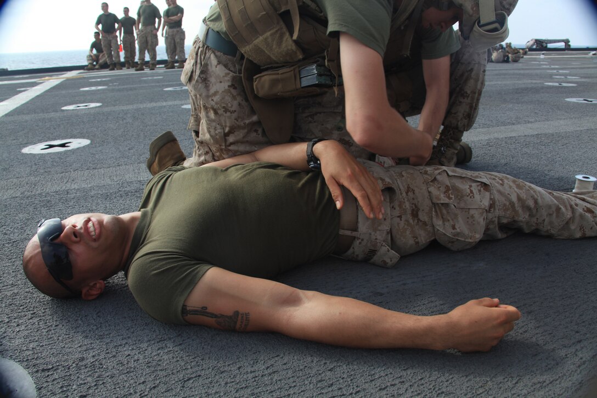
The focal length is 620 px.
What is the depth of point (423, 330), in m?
0.984
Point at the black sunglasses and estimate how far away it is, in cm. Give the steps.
Location: (55, 251)
Edge pixels: (45, 220), (73, 294)
Size in the image = √((73 - 45)² + (294 - 220)²) = 79 px
Real size ≈ 14.4 cm
Depth = focal length × real size / size in the image = 620 × 14.4 / 79 = 113.0 cm
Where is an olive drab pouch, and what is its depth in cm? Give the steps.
Location: (295, 80)
Edge pixels: (253, 86), (341, 79)
Size in the image = √((341 - 253)² + (86 - 79)²) = 88 px
Real size ≈ 18.7 cm
Depth = focal length × real size / size in the image = 620 × 18.7 / 88 = 131.8 cm
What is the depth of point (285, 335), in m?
1.058
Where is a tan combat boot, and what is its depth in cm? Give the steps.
Location: (164, 153)
Edge pixels: (151, 173), (175, 136)
Size in the image = √((175 - 151)² + (173 - 136)²) = 44 px
Real size ≈ 11.1 cm
Depth = focal length × real size / size in the image = 620 × 11.1 / 44 = 156.4 cm
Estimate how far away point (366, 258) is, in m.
1.259
